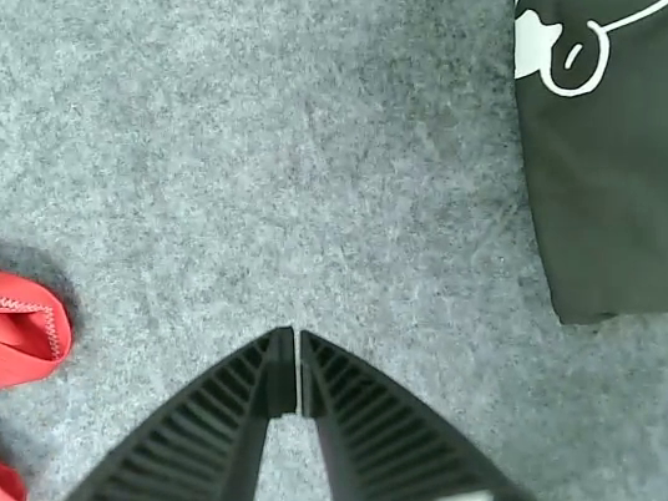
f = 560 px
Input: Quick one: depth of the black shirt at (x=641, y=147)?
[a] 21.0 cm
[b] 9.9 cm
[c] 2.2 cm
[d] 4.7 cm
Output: [a] 21.0 cm
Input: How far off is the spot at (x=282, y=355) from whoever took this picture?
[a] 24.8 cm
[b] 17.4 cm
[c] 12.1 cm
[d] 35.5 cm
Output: [c] 12.1 cm
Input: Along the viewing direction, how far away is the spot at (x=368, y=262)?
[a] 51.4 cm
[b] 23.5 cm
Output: [b] 23.5 cm
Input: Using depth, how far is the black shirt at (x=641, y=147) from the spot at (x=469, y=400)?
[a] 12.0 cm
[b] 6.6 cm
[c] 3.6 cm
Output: [a] 12.0 cm
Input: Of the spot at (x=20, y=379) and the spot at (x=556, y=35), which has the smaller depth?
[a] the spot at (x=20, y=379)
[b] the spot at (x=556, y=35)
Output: [b] the spot at (x=556, y=35)
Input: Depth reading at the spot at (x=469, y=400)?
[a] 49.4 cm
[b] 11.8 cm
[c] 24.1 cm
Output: [c] 24.1 cm
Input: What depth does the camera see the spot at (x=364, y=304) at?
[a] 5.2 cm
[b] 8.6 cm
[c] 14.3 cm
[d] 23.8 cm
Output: [d] 23.8 cm
